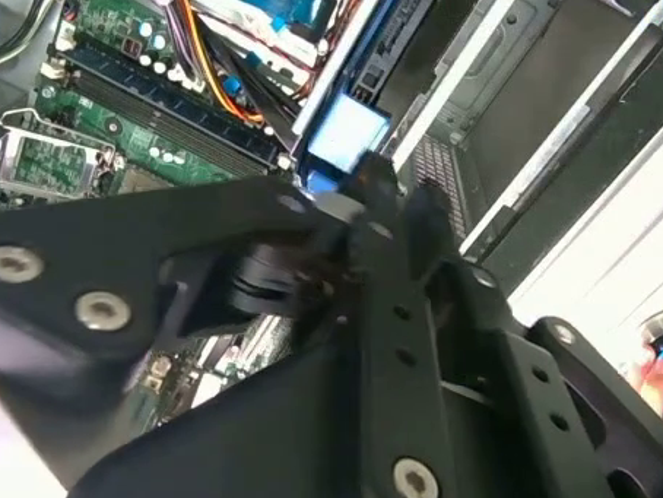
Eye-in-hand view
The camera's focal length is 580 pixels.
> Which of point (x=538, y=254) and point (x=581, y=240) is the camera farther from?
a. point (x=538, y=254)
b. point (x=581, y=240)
b
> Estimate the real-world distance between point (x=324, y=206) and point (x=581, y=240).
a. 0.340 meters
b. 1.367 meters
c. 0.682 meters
a
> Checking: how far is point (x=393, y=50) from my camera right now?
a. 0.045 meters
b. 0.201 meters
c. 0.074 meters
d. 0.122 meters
b
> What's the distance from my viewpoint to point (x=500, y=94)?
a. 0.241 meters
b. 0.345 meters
b
